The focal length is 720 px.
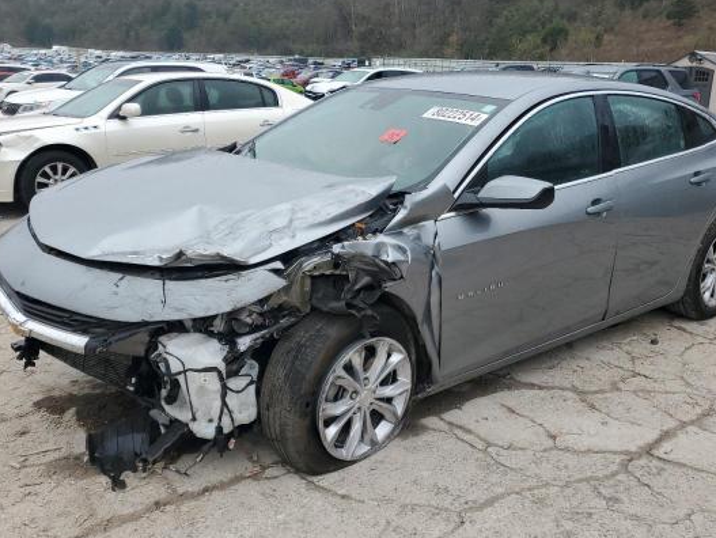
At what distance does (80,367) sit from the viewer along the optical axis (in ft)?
9.59

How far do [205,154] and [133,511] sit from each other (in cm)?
193

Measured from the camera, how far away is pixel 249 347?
8.73 feet

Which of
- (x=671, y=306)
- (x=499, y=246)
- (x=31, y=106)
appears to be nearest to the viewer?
(x=499, y=246)

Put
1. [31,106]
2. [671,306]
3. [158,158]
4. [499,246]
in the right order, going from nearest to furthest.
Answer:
[499,246], [158,158], [671,306], [31,106]

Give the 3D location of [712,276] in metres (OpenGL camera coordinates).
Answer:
(2.30, -0.05, -4.61)

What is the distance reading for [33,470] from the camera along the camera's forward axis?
117 inches

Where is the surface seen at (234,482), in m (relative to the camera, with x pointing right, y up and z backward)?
(-0.49, -0.85, -2.89)

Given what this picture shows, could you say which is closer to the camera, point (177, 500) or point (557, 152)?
point (177, 500)

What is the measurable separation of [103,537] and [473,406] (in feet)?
5.83

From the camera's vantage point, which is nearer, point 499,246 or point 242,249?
point 242,249

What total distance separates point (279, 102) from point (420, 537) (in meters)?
7.19

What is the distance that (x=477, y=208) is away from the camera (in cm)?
313

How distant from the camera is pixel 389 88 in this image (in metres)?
4.04

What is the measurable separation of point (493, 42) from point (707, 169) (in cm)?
7316

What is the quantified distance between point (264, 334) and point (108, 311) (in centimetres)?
56

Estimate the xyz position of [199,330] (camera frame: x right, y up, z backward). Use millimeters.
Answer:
(-583, -227, -2671)

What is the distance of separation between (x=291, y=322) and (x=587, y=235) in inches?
66.6

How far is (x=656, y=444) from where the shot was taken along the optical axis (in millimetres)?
3238

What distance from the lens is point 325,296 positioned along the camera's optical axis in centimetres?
275

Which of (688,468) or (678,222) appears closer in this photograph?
(688,468)

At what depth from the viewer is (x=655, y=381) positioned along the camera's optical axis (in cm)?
389

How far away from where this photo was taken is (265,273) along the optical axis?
263 centimetres
